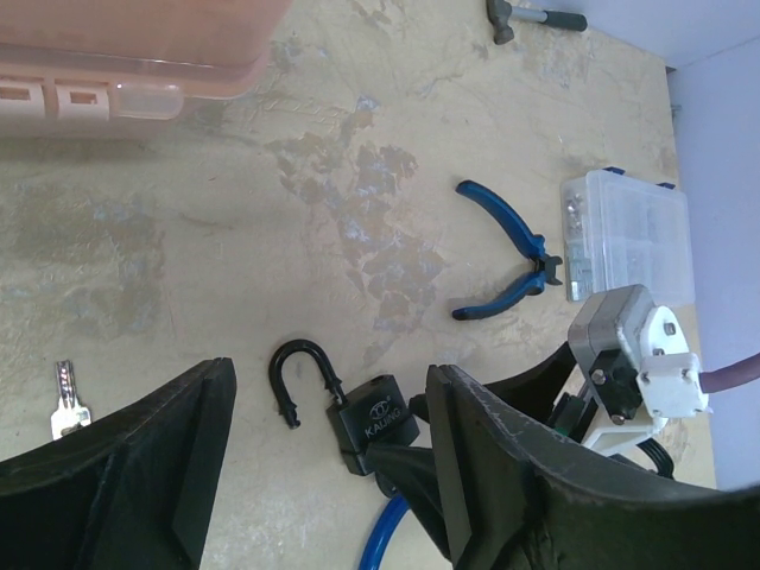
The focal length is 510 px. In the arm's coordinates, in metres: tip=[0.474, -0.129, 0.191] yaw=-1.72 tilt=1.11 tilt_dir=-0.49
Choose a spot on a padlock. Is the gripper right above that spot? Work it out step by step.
Padlock: pixel (377, 416)
Where the gripper would land: (169, 371)
Gap right in the picture ≈ 0.132 m
Gap up in the picture ≈ -0.029 m
Picture right, in the arm's axes = (cos(yaw), sin(yaw)) = (cos(-1.72), sin(-1.72)) = (-0.149, -0.989)
Picture up, in the arm's axes = (-sin(yaw), cos(yaw)) = (0.989, -0.149)
Move = gap right × picture right + gap up × picture up = 0.132 × (-0.149, -0.989) + (-0.029) × (0.989, -0.149) = (-0.048, -0.126) m
Goal = tip + move = (0.474, -0.129) + (-0.048, -0.126) = (0.426, -0.255) m
Length of the move = √((-0.048)² + (-0.126)²) = 0.135 m
Lined up (within 0.02 m)? 0.135 ≥ 0.02, so no
